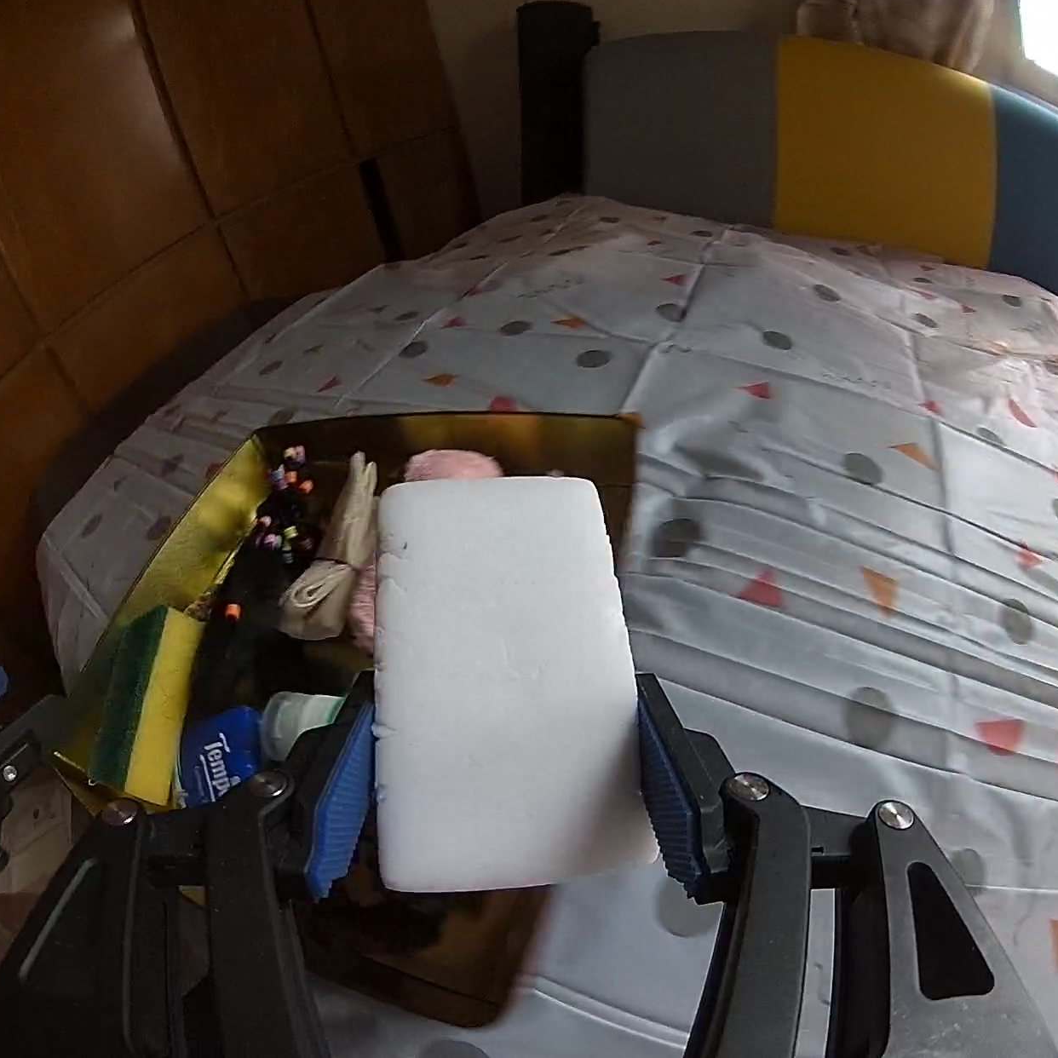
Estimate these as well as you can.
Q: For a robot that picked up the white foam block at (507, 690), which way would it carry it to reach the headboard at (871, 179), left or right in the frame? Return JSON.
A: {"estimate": "right"}
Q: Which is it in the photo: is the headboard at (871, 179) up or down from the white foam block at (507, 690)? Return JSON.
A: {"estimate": "up"}
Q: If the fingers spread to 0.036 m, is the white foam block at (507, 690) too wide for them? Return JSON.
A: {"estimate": true}
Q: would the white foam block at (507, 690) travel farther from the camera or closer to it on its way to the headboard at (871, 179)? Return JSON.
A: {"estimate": "farther"}
